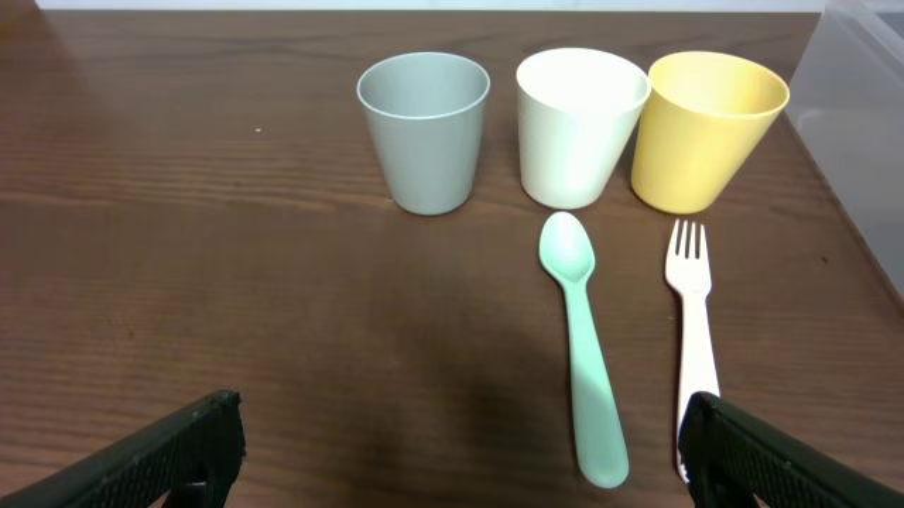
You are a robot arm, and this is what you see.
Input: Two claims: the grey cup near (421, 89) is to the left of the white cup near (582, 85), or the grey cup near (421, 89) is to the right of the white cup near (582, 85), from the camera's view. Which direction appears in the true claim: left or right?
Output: left
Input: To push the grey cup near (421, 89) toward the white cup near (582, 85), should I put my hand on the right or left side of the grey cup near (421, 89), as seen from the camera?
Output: left
